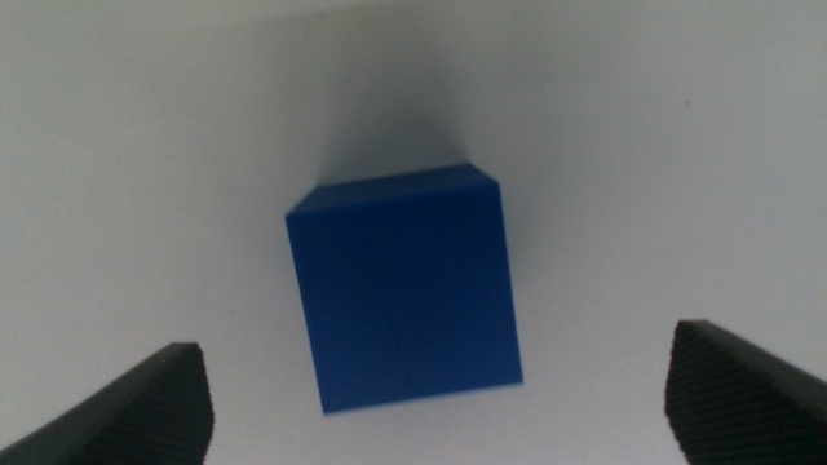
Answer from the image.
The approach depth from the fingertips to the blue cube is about 2 centimetres.
